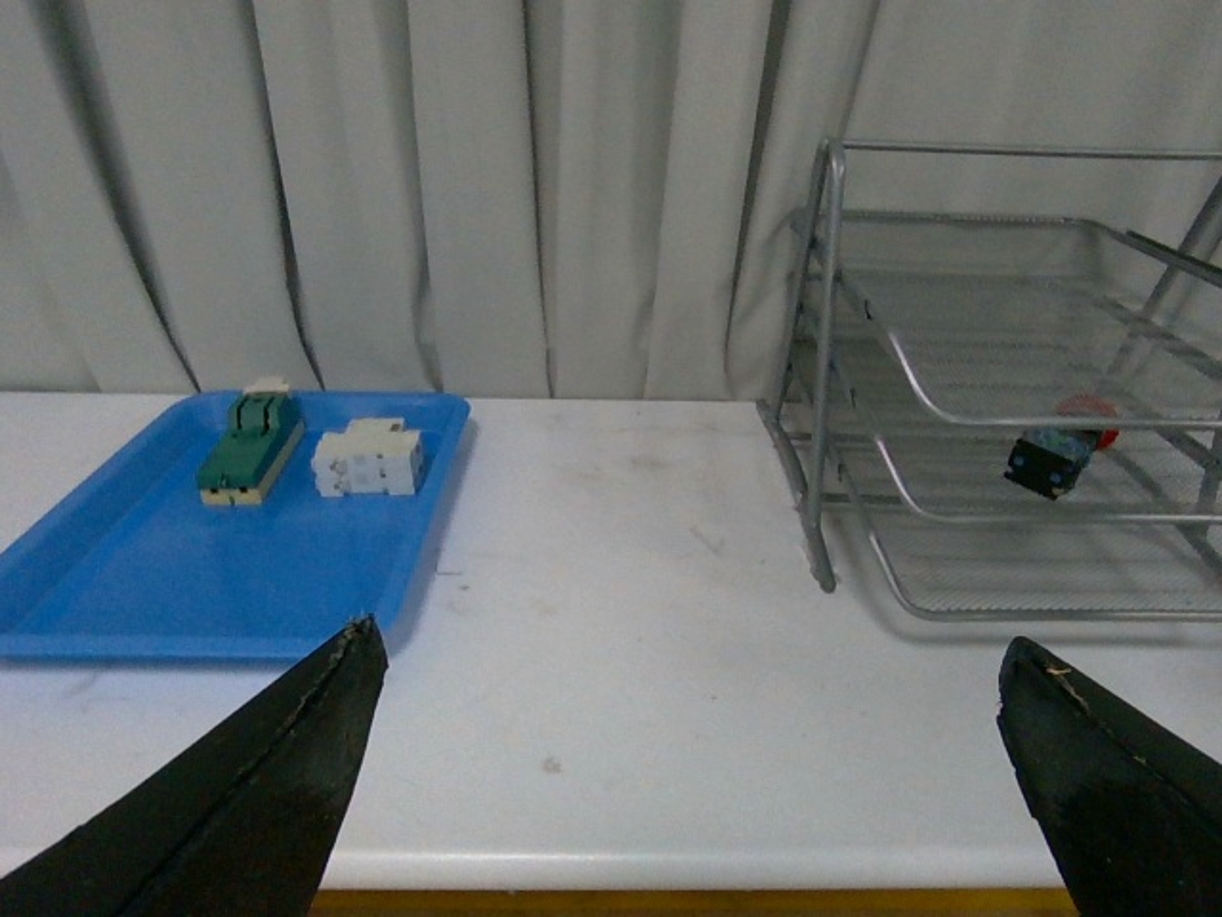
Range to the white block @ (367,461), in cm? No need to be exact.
58 centimetres
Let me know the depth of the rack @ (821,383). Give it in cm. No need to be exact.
53 centimetres
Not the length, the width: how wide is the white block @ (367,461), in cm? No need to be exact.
8 centimetres
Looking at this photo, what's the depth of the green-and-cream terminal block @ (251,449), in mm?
600 millimetres
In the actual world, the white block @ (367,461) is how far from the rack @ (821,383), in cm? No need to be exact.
34 centimetres
